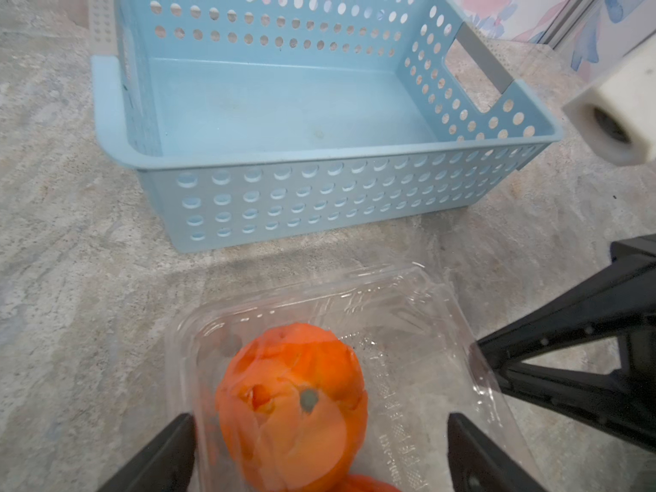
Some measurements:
How far would my fingertips travel in a straight line to get to the container @ x=407, y=356? In centimeters, please. Number only. -> 11.7
